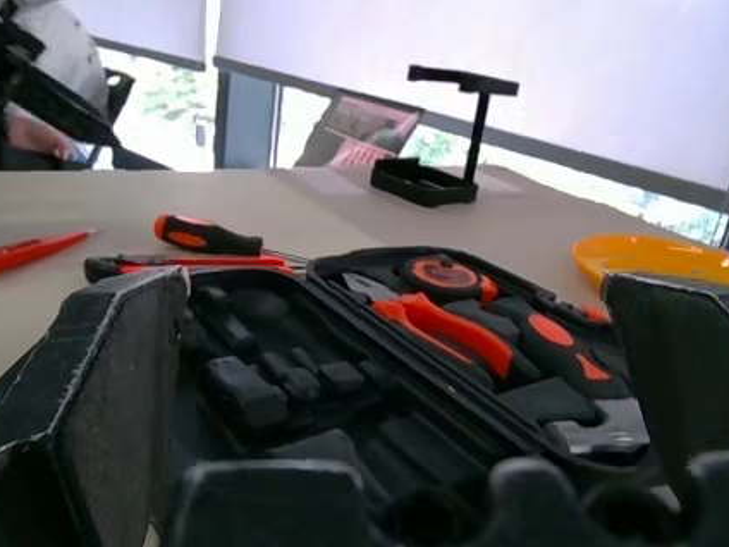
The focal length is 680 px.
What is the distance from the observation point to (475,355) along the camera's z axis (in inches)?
14.85

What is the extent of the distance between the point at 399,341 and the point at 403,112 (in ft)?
2.598

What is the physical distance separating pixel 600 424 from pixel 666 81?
0.740 m

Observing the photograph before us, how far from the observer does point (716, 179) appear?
88.5 centimetres

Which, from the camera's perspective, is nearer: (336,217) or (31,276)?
(31,276)

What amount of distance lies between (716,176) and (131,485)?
0.957m

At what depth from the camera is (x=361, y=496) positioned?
4.8 cm

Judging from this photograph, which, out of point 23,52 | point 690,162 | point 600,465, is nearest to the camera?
point 600,465

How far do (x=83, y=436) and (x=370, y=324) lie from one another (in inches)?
12.50

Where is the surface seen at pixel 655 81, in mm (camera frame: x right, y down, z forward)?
(399, -263, 923)

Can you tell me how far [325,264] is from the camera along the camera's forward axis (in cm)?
45.6

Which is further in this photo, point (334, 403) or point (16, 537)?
point (334, 403)

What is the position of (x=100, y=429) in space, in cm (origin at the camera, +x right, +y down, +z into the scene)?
(-2.6, 1.5, 6.5)

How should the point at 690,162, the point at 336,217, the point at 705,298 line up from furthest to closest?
the point at 690,162, the point at 336,217, the point at 705,298

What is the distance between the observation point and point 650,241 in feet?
2.104

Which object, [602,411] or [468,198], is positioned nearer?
[602,411]

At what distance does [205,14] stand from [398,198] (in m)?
1.221

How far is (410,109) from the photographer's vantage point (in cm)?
109.1

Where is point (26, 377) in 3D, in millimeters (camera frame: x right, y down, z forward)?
(-32, 10, 63)

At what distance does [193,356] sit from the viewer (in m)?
0.346

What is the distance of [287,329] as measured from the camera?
382 millimetres

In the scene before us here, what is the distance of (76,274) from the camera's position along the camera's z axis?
45.2 cm

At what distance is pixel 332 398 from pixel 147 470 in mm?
243
